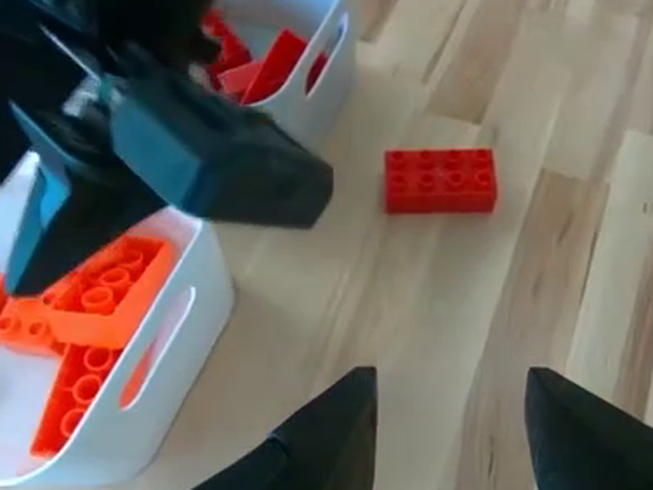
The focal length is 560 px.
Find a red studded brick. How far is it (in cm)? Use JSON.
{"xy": [440, 181], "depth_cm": 31.7}
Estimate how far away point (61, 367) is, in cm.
26.6
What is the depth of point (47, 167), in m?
0.17
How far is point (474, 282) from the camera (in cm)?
31.2
